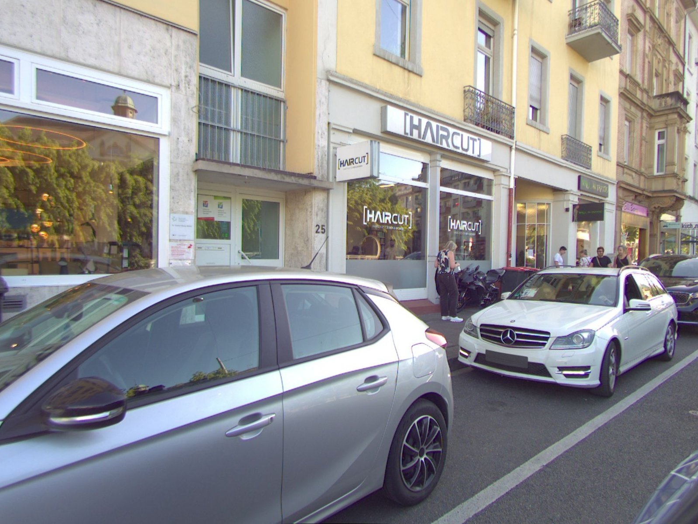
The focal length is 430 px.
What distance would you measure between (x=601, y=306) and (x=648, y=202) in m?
19.7

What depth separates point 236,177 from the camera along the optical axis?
23.0 feet

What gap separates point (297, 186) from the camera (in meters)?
7.92

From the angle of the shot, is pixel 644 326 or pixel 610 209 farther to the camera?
pixel 610 209

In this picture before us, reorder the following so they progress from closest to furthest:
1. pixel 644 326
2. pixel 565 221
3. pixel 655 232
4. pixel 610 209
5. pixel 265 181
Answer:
pixel 644 326, pixel 265 181, pixel 565 221, pixel 610 209, pixel 655 232

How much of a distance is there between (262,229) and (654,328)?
22.4 ft

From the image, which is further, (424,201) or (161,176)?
(424,201)

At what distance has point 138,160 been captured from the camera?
7.21 m

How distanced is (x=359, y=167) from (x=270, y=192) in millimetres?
1763

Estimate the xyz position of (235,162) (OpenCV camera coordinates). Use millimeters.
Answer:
(-1702, -1432, 6402)

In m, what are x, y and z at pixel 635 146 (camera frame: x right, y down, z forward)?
(12.98, -5.08, 20.01)

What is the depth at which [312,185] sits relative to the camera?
770 cm

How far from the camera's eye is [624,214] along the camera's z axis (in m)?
18.9

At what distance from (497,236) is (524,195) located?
4.26 meters

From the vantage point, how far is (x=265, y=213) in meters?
8.87

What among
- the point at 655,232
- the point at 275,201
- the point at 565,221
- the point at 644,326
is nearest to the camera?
the point at 644,326

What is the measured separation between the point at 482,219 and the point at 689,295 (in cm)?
466

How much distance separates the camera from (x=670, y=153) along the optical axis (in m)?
21.2

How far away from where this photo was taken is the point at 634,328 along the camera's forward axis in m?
5.31

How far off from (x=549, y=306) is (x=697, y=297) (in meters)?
5.63

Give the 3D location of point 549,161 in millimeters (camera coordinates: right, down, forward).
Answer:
(6349, -3070, 13946)

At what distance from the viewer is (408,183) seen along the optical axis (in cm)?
976

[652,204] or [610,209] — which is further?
[652,204]
